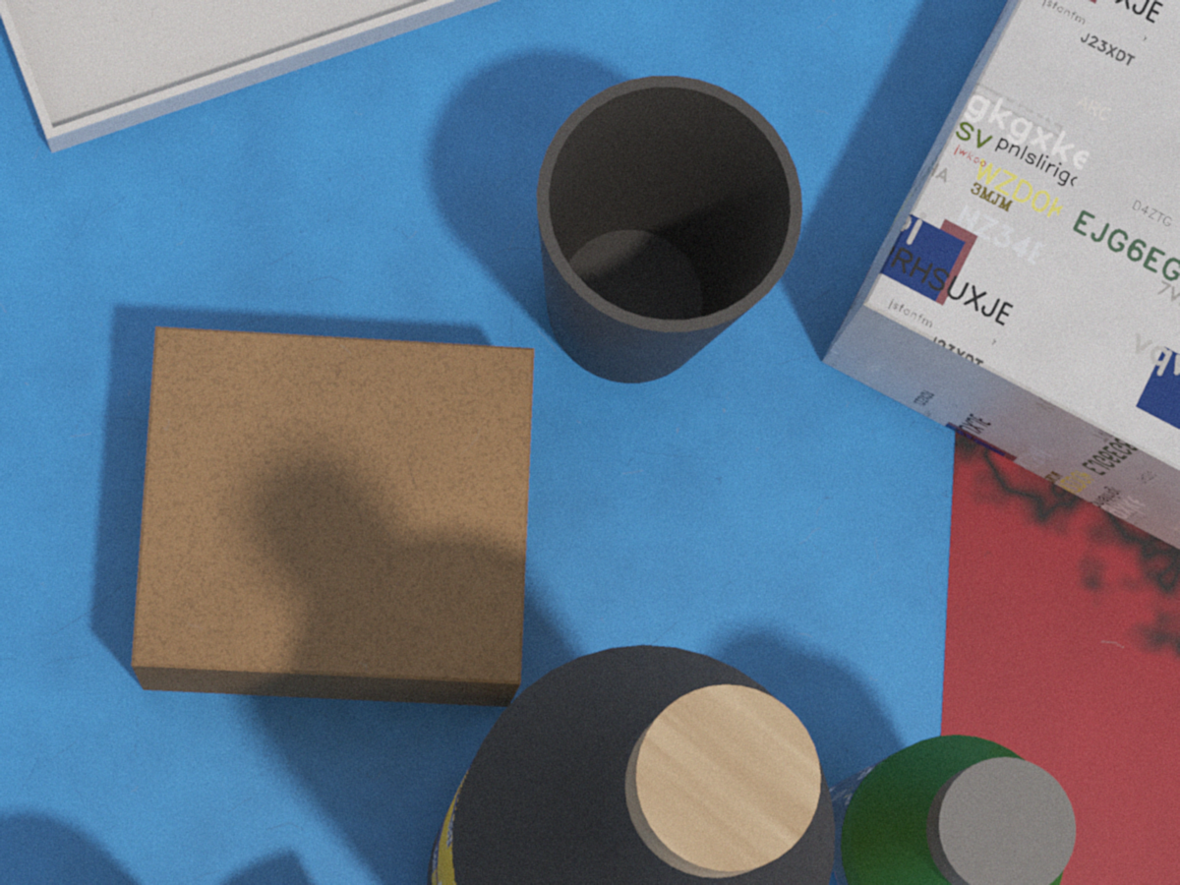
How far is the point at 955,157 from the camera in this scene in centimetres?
73.1

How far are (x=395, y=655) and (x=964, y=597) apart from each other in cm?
16.6

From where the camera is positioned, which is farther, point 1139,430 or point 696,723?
point 1139,430

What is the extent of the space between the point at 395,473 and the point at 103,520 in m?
0.09

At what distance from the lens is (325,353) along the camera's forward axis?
2.357ft

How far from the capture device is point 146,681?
0.73 metres

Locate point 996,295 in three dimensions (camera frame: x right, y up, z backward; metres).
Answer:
(0.105, 0.038, -0.724)

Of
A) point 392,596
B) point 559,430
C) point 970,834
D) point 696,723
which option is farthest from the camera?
point 559,430

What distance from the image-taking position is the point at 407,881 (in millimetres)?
741

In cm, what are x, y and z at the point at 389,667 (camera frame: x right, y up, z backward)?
(-5.0, -5.6, -70.3)

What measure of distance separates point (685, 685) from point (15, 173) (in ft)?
1.03

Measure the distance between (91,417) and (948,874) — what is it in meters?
0.28

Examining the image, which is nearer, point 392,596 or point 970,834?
point 970,834

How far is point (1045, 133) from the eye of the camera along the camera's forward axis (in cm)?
73.5

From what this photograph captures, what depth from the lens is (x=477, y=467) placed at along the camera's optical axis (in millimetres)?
716

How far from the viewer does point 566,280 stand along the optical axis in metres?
0.68

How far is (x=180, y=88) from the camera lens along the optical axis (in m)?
0.77

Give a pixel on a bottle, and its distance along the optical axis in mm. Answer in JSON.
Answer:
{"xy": [951, 818], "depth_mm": 603}
